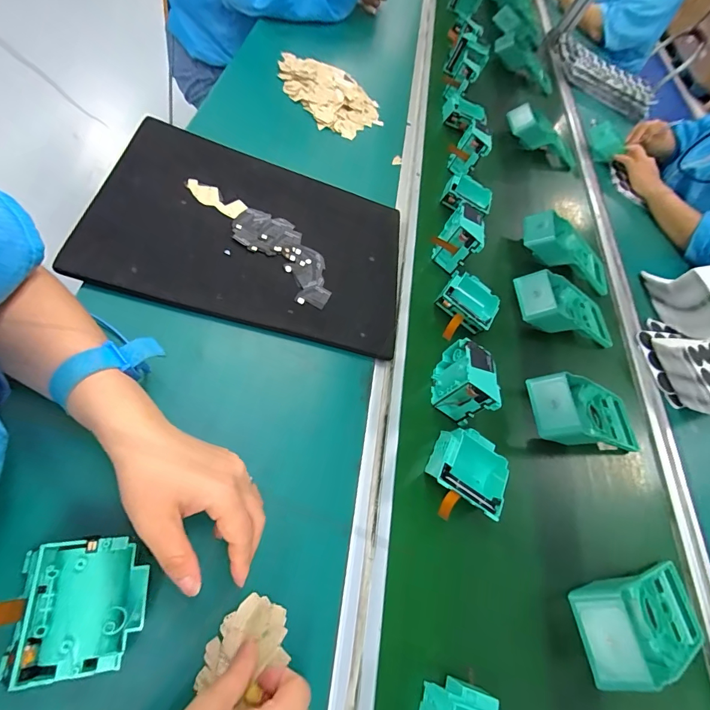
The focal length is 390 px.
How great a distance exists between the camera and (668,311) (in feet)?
2.299

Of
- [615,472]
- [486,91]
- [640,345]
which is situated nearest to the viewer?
[615,472]

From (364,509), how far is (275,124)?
897mm

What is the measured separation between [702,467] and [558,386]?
34.1cm

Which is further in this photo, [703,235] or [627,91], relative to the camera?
[627,91]

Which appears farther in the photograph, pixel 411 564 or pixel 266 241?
pixel 266 241

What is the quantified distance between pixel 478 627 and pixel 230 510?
269 mm

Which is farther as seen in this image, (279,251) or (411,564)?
(279,251)

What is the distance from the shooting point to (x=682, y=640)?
0.411 metres

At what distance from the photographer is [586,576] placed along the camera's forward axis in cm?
43.0

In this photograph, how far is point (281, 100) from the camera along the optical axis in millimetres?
853

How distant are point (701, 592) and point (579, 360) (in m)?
0.312

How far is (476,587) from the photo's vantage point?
37.4 cm

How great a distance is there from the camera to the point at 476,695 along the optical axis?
309 millimetres

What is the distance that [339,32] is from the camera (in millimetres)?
788

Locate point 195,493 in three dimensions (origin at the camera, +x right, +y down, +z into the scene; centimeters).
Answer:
(-10.0, 8.7, 24.4)

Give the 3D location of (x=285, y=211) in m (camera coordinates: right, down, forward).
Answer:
(-0.086, -0.177, 0.477)

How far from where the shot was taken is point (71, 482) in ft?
0.986

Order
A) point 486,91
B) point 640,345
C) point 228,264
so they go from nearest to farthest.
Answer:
point 228,264 < point 640,345 < point 486,91

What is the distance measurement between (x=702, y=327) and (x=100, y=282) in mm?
890

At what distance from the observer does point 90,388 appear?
258mm

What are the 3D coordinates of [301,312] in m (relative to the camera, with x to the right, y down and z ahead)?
(-0.059, -0.047, 0.427)

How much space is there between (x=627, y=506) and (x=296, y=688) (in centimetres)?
45.4
